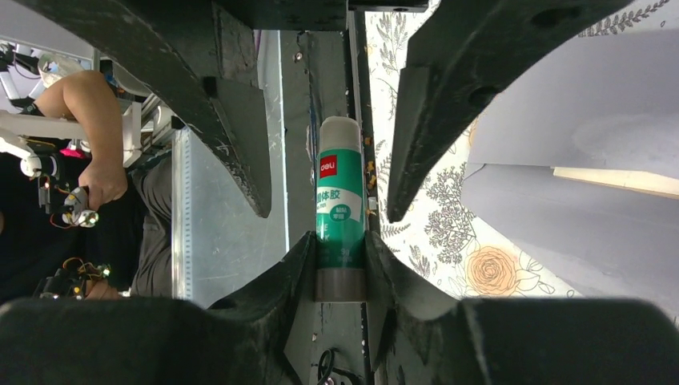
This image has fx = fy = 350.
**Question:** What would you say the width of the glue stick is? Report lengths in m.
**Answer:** Around 0.019 metres across.

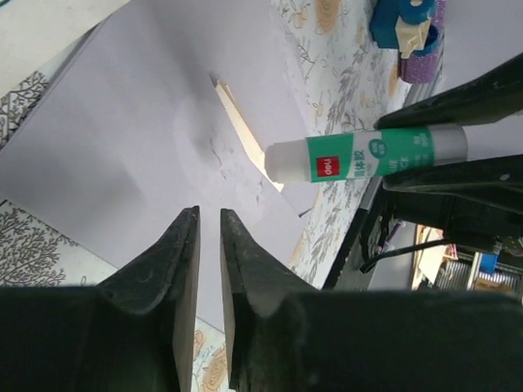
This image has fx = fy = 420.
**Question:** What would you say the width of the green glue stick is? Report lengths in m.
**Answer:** Around 0.018 metres across.

